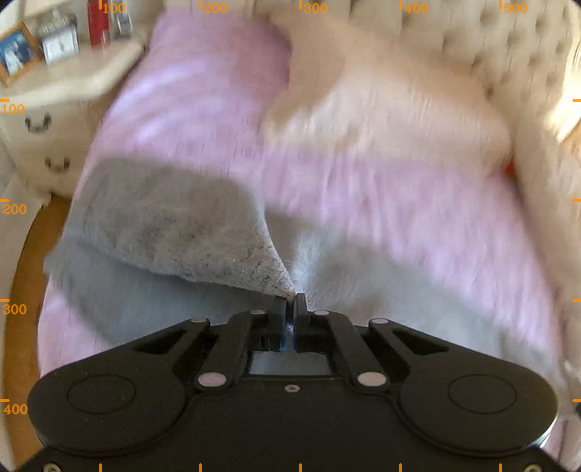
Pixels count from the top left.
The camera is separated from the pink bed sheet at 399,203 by 38.3 cm.
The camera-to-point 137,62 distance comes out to 43.7 cm.
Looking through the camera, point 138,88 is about 36.7 cm away.
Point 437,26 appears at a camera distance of 47.7 cm.
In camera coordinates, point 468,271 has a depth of 35.5 cm.
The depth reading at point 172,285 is 22.9 cm.
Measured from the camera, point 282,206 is 32.9 cm away.
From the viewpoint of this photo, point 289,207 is 33.1 cm away.
